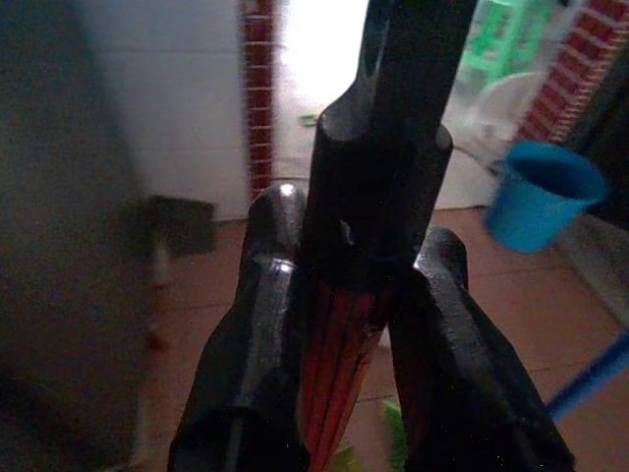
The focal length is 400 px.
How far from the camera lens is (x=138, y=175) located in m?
0.93

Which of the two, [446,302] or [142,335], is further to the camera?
[142,335]

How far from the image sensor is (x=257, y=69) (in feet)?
2.88

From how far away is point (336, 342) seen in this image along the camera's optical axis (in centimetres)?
9.1

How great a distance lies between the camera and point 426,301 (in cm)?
7.2

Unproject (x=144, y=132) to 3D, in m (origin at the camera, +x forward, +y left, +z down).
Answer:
(0.944, 0.408, -0.251)

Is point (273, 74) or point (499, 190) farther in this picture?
point (499, 190)

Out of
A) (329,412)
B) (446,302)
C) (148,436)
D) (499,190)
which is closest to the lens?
(446,302)

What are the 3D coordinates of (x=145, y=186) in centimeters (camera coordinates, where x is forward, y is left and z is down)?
(98.5, 42.2, -12.7)

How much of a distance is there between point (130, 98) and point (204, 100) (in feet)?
0.53

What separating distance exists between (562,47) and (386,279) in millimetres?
1428

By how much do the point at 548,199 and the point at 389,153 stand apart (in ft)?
3.69

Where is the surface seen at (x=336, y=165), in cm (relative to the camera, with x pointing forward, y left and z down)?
(6.3, -0.3, -1.1)

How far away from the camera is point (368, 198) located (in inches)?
2.52

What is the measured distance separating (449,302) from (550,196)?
1.11 metres

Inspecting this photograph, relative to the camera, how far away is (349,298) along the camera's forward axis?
79 millimetres

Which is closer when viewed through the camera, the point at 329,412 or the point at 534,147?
the point at 329,412

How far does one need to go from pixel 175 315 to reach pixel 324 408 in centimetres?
92.2

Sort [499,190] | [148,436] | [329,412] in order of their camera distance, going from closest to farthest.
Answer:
[329,412]
[148,436]
[499,190]

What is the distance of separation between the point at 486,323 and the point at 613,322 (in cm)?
125.8

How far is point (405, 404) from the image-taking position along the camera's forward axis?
7.6 cm

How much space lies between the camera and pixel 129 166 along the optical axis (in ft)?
2.87

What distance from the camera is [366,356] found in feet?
0.32
